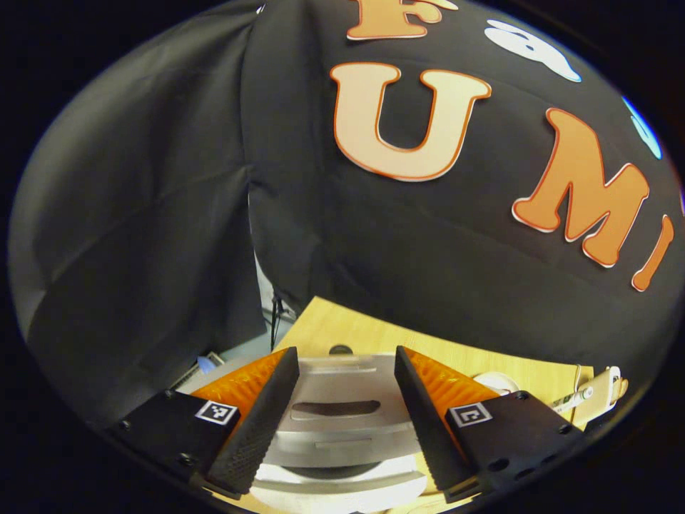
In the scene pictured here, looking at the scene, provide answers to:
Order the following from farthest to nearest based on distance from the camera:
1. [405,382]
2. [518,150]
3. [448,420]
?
[518,150]
[405,382]
[448,420]

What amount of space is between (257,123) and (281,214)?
1.148ft

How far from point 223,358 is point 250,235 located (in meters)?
0.82

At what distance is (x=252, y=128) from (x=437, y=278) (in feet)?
2.32

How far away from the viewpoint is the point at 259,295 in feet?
3.39

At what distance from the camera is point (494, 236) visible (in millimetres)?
400

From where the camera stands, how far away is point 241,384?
0.09 metres

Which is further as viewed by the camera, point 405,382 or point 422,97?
point 422,97

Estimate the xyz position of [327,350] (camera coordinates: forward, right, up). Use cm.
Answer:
(47.6, -3.6, -23.9)

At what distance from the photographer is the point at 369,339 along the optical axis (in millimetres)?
519

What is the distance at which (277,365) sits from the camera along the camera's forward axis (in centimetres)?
11.5

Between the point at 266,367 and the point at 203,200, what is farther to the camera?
the point at 203,200

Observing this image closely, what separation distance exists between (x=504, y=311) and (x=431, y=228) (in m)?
0.32

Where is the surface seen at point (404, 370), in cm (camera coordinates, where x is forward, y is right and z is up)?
(11.8, 3.7, -7.7)

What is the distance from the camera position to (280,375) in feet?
0.35

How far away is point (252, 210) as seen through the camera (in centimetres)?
74.1

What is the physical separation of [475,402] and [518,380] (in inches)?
24.87

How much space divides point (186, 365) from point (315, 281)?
681 mm

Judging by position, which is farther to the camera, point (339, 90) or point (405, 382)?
point (339, 90)

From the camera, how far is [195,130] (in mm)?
404

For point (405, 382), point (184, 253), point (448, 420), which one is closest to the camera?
point (448, 420)

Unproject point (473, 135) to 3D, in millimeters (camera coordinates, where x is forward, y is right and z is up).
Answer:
(314, 240, 259)

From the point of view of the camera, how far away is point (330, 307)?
0.59 m
